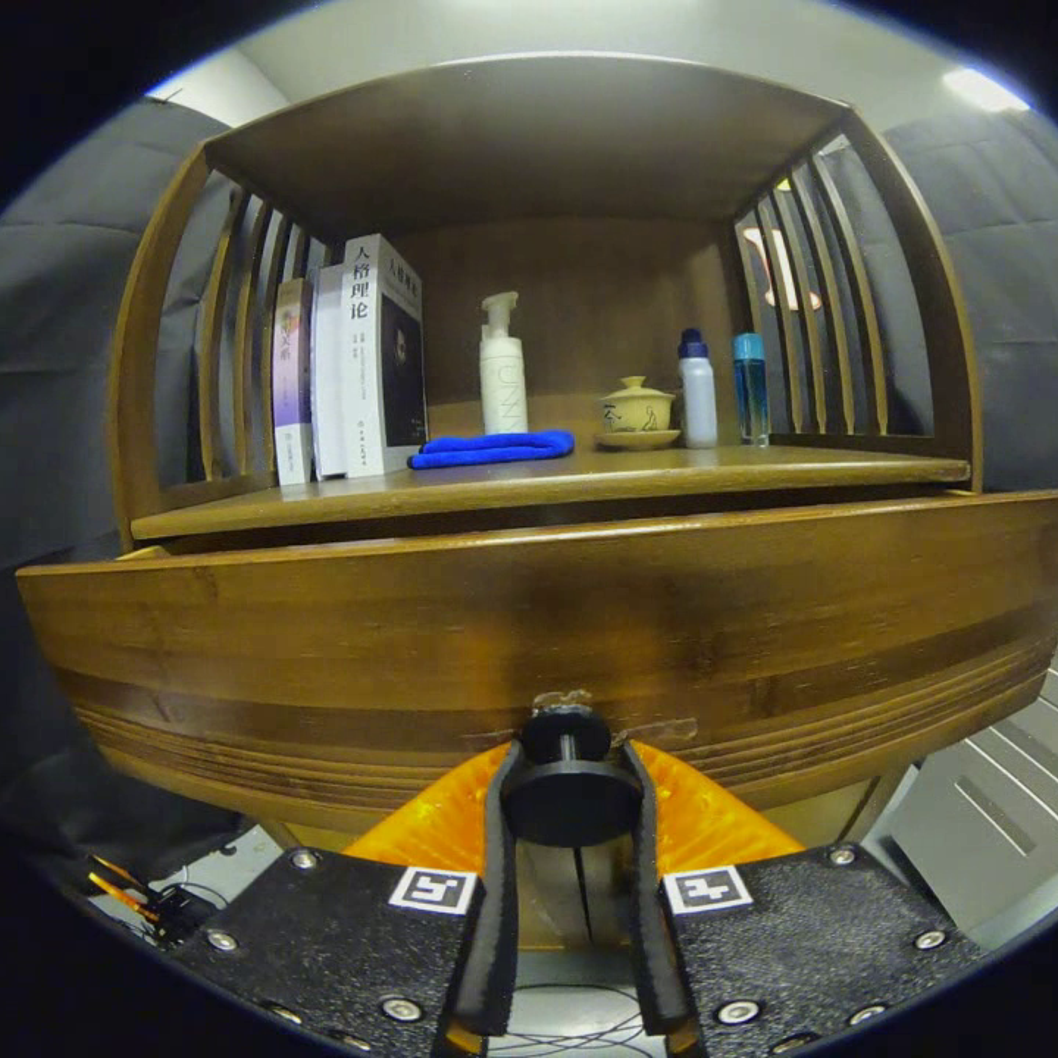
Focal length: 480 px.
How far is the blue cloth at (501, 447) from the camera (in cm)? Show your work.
True size ≈ 14.2 cm
Endpoints: (415, 455), (574, 441)
Size in pixels = sqrt((574 - 415)^2 + (455 - 441)^2) = 160 px
Depth = focal length * true size / size in pixels = 480 * 14.2 / 160 = 42.6 cm
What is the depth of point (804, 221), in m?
0.313
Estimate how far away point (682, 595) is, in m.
0.142
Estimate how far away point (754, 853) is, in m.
0.076
